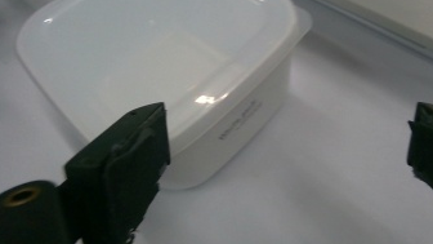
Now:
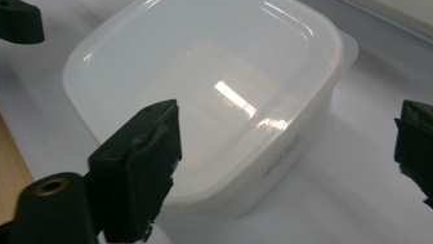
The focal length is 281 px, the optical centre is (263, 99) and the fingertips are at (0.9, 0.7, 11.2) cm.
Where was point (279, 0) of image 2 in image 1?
out of view
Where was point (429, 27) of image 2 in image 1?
[381, 17]
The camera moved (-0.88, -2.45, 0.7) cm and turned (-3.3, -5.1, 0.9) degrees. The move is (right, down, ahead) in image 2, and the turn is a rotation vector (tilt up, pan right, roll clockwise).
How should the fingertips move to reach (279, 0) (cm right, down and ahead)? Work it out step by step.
Same point in image 1: out of view, so can't triangulate
Depth ≈ 13.5 cm
Right of the camera = (x − centre x) × depth / focal length = (279 − 263) × 13.5 / 281 = 0.8 cm
Down from the camera = (y − centre y) × depth / focal length = (0 − 99) × 13.5 / 281 = -4.8 cm
Offset = (right, down, depth) − fingertips = (0.8, -4.8, 13.5) − (0.9, 0.7, 11.2) = (-0.1, -5.5, 2.3) cm
Between the fingers? no
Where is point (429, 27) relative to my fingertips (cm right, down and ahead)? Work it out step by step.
Same point in image 1: (381, 17)
Lens distortion: small
Corrected for the turn = (381, 17) rotated by (3.3, 5.1, -0.9) degrees = (413, -7)
Shift in y = -7 − 27 = -34 px
Pixels from centre = -7 − 99 = -106 px
Depth = (focal length × move down − pixels from centre × move ahead) / shift = (281 × (-2.45) − (-106) × 0.7) / (-34) = (-688.45 − (-74.2)) / (-34) = -614.25 / (-34) = 18.1 cm
Right of the camera = (x − centre x) × depth / focal length = (429 − 263) × 18.1 / 281 = 10.7 cm
Down from the camera = (y − centre y) × depth / focal length = (27 − 99) × 18.1 / 281 = -4.6 cm
Offset = (right, down, depth) − fingertips = (10.7, -4.6, 18.1) − (0.9, 0.7, 11.2) = (9.8, -5.3, 6.9) cm
Between the fingers? no
